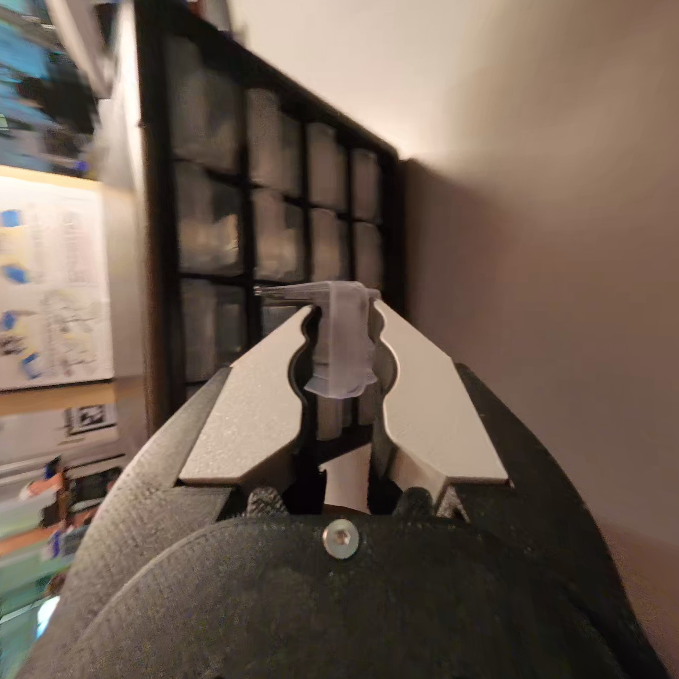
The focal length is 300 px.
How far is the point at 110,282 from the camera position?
0.763 feet

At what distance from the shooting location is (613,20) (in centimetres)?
17.4

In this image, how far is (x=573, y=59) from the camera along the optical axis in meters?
0.188

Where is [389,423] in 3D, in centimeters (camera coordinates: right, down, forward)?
(1.3, 2.2, 7.6)

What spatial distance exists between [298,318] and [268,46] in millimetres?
527

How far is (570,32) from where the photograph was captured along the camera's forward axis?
0.188m

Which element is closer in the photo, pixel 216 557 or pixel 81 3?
pixel 216 557

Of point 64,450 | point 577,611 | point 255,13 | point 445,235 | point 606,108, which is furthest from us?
point 64,450

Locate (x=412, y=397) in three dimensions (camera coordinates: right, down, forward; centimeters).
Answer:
(2.1, 1.6, 8.3)

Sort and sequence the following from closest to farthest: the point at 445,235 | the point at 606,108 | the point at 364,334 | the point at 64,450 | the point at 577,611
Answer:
the point at 577,611 → the point at 364,334 → the point at 606,108 → the point at 445,235 → the point at 64,450

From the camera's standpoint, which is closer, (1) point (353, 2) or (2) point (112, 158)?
(2) point (112, 158)

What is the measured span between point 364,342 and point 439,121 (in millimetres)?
231

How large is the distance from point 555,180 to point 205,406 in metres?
0.250

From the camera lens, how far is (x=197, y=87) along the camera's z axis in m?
0.160

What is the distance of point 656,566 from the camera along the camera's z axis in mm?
171

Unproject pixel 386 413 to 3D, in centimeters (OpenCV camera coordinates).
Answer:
(1.3, 2.0, 7.8)

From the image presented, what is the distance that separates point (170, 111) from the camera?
0.483 feet

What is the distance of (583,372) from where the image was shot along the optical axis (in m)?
0.192

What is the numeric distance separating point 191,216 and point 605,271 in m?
0.246

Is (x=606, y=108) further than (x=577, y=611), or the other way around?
(x=606, y=108)

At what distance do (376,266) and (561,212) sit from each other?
0.135 metres

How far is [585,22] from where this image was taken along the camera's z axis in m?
0.183

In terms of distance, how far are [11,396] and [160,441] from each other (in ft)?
1.737
